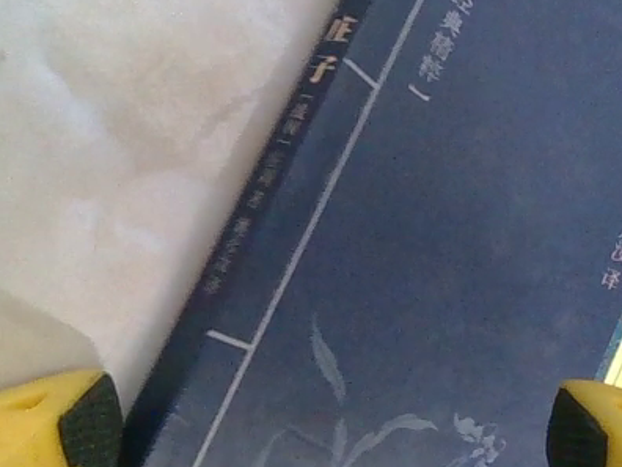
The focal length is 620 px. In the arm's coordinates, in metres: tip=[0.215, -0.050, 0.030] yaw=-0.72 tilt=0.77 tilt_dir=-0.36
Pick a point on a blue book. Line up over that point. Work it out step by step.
Blue book: pixel (464, 269)
Going straight down, the gripper lands at: (287, 378)
Offset right in the picture ≈ 0.038 m
Offset up in the picture ≈ 0.011 m
Picture right, in the arm's axes = (cos(yaw), sin(yaw)) = (cos(-0.72), sin(-0.72)) = (0.752, -0.659)
Picture up, in the arm's axes = (-sin(yaw), cos(yaw)) = (0.659, 0.752)
Move = offset right × picture right + offset up × picture up = 0.038 × (0.752, -0.659) + 0.011 × (0.659, 0.752) = (0.036, -0.017) m
New position = tip + move = (0.215, -0.050) + (0.036, -0.017) = (0.251, -0.067) m
Length of the move = √(0.036² + (-0.017)²) = 0.040 m
Lined up to begin with (within 0.02 m)? 0.040 ≥ 0.02, so no
